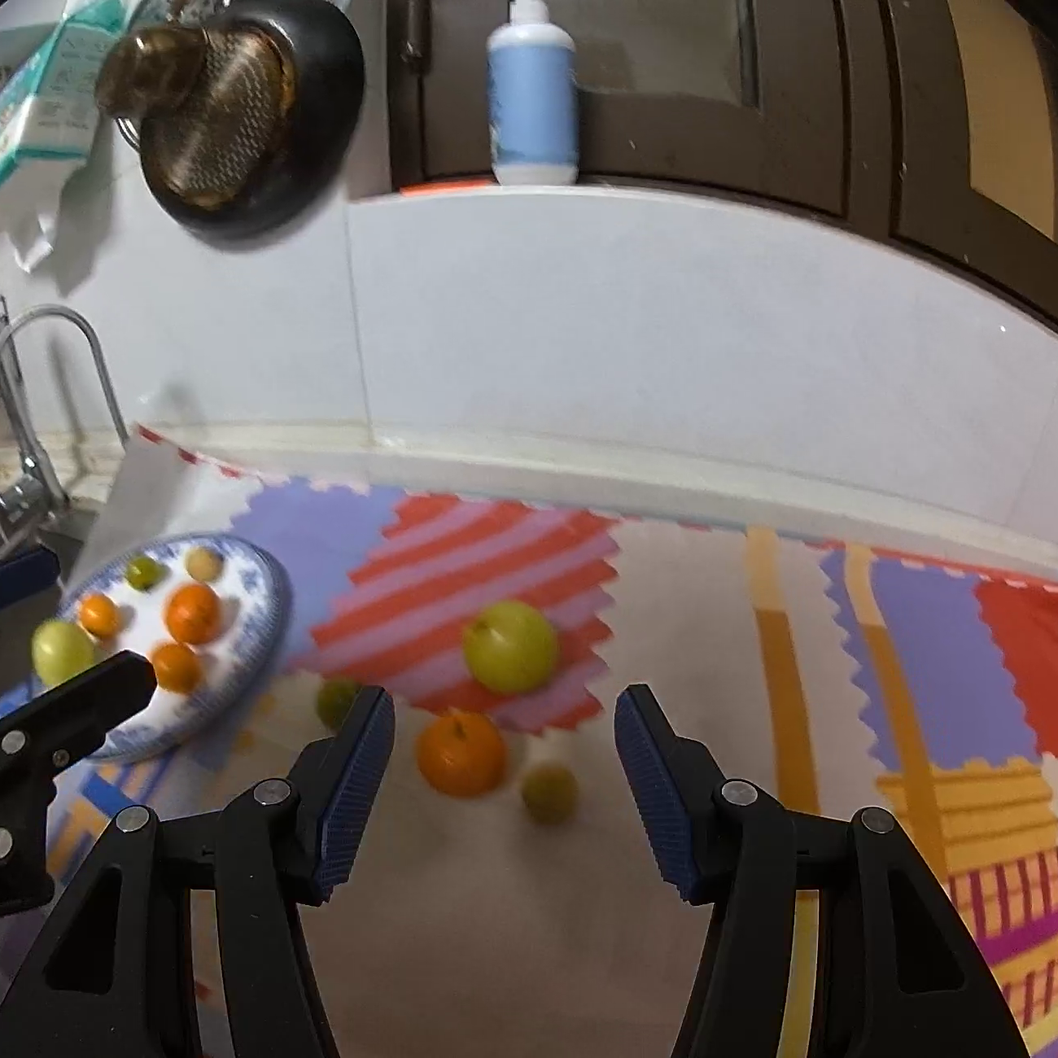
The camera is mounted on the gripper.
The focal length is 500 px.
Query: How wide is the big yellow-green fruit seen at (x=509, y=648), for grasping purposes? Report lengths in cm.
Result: Close to 5 centimetres.
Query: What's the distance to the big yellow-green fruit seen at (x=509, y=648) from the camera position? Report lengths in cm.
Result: I'd say 24 centimetres.
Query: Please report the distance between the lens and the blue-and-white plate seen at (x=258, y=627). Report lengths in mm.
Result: 288 millimetres.
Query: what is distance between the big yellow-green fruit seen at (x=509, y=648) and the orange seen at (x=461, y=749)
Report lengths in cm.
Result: Roughly 6 centimetres.
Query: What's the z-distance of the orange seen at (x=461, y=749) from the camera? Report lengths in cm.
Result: 20 centimetres from the camera.
